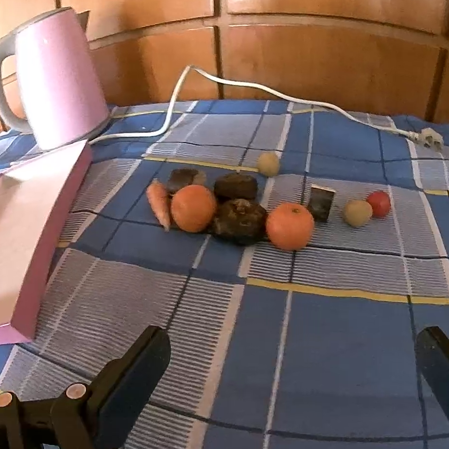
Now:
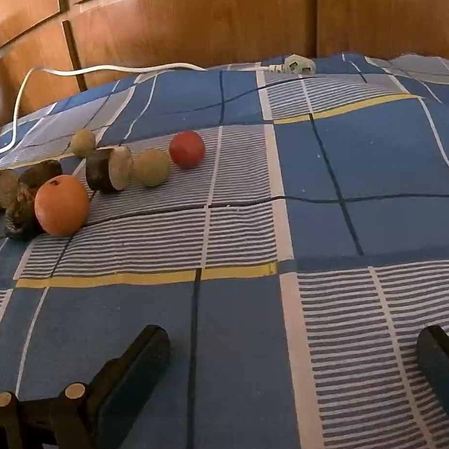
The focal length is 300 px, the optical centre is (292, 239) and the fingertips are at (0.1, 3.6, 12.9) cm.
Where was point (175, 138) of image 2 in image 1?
[372, 194]
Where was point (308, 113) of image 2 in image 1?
[446, 189]
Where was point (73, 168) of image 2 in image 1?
[263, 185]
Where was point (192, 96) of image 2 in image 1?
[354, 146]
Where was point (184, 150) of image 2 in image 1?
[379, 205]
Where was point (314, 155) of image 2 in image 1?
out of view
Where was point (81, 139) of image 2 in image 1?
[270, 161]
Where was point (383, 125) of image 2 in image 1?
out of view
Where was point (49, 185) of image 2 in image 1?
[289, 211]
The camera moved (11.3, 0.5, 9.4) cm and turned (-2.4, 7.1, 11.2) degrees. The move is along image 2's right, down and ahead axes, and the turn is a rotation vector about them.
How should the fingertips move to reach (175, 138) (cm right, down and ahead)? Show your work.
In image 1: (372, 194)
Lens distortion: too large to triangulate
Depth ≈ 18.8 cm
Right of the camera ≈ -8.1 cm
Down from the camera ≈ -7.0 cm
From the fingertips = (right, down, depth) - fingertips = (-8.1, -7.0, 18.8) - (0.1, 3.6, 12.9) = (-8.2, -10.6, 5.9) cm
Would the fingertips close on that exact spot? no
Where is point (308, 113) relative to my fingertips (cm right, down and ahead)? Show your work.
In image 1: (446, 189)
Lens distortion: too large to triangulate
Depth ≈ 24.3 cm
Right of the camera ≈ 1.4 cm
Down from the camera ≈ -10.9 cm
From the fingertips = (right, down, depth) - fingertips = (1.4, -10.9, 24.3) - (0.1, 3.6, 12.9) = (1.3, -14.5, 11.4) cm
Would the fingertips close on that exact spot? no
